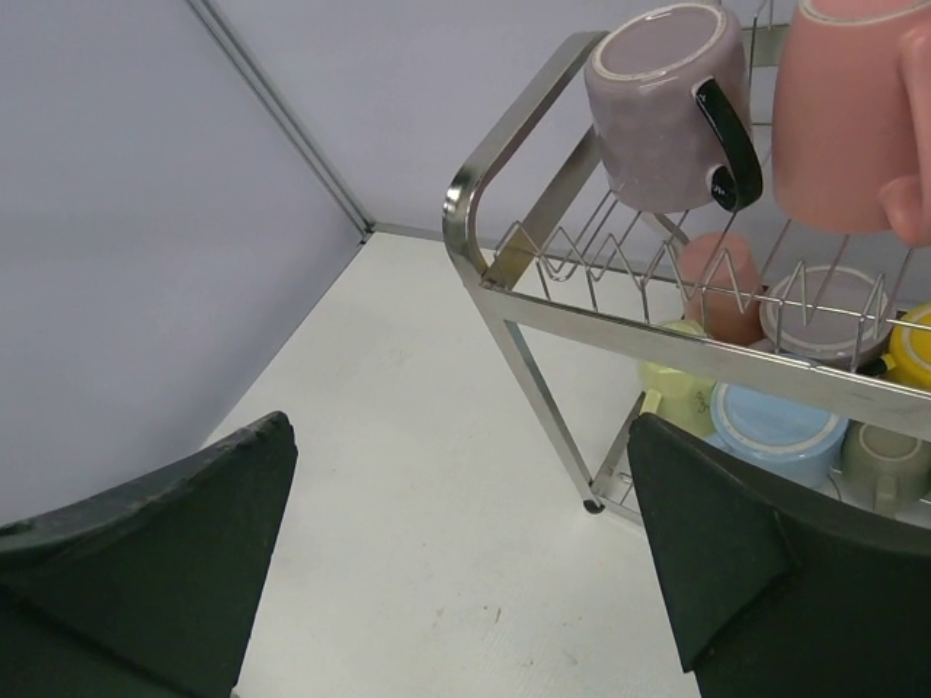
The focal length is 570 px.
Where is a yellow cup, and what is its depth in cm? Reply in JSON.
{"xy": [677, 393], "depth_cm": 50.4}
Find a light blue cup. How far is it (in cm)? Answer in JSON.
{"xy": [793, 439], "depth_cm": 44.0}
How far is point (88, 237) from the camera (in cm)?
82.2
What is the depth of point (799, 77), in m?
0.25
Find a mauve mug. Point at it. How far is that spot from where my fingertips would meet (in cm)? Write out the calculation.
Where the fingertips would meet: at (462, 420), depth ≈ 14.9 cm
Mauve mug: at (666, 87), depth ≈ 28.8 cm
Ahead = object depth − fingertip depth = 28.8 − 14.9 = 13.9 cm
Right of the fingertips ≈ 10.3 cm
Down from the fingertips ≈ -15.3 cm
Total distance = √(ahead² + right² + down²) = √(13.9² + 10.3² + (-15.3)²) = 23.1 cm
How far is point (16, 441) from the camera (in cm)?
81.7
